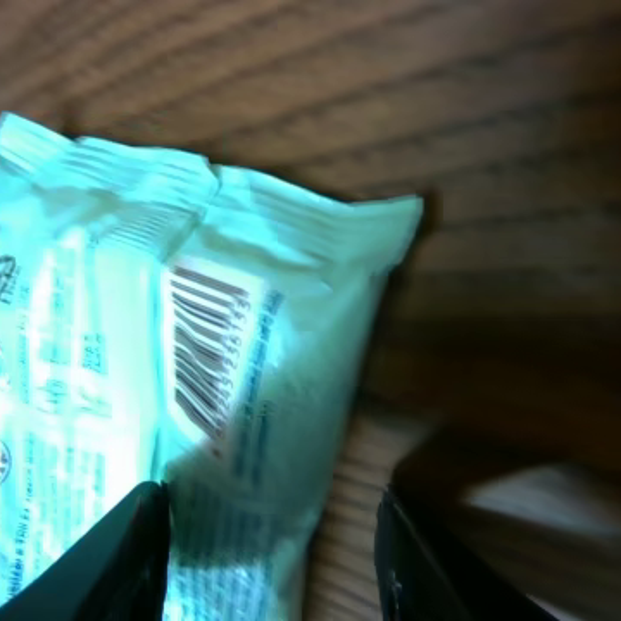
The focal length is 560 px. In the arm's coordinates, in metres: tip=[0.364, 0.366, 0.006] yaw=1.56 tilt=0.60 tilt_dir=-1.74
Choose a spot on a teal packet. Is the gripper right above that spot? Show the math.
Teal packet: at (176, 278)
Spot straight below the gripper: (271, 513)
Gap right in the image ≈ -0.008 m
Gap up in the image ≈ 0.043 m
Image right, in the arm's axes = (cos(yaw), sin(yaw)) = (cos(1.56), sin(1.56)) = (0.011, 1.000)
Image up, in the arm's axes = (-sin(yaw), cos(yaw)) = (-1.000, 0.011)
Move = gap right × image right + gap up × image up = -0.008 × (0.011, 1.000) + 0.043 × (-1.000, 0.011) = (-0.043, -0.008) m
New position = tip + move = (0.364, 0.366) + (-0.043, -0.008) = (0.321, 0.358) m
Length of the move = √((-0.043)² + (-0.008)²) = 0.044 m
Lined up (within 0.02 m)? 0.044 ≥ 0.02, so no
